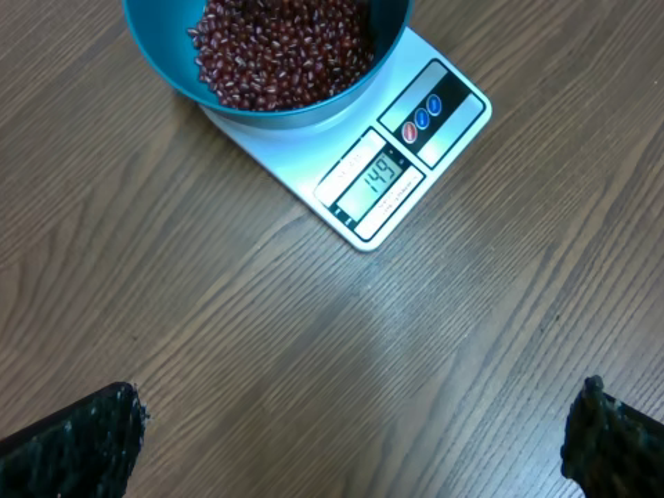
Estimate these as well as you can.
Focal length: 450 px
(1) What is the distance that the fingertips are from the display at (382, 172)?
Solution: 25.2cm.
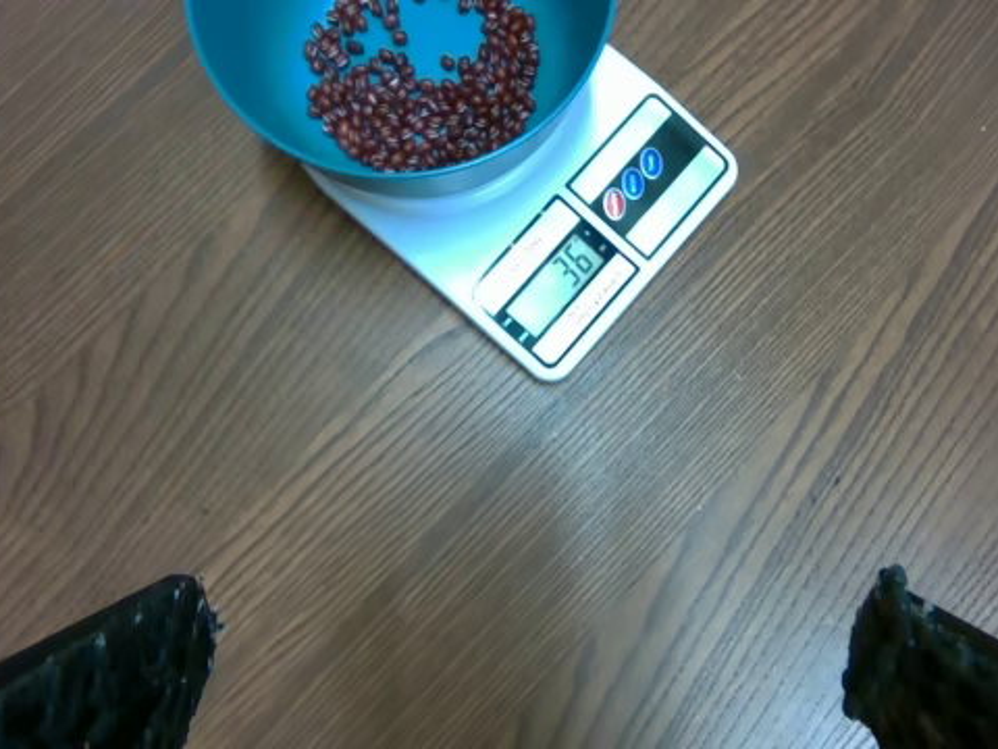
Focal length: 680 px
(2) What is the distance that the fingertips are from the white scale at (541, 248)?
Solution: 25.4cm.
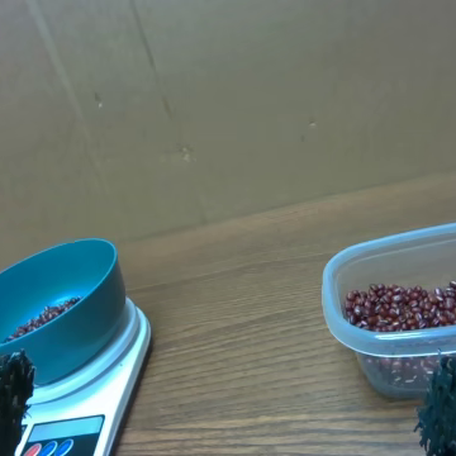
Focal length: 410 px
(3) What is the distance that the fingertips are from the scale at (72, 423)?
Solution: 29.2cm.
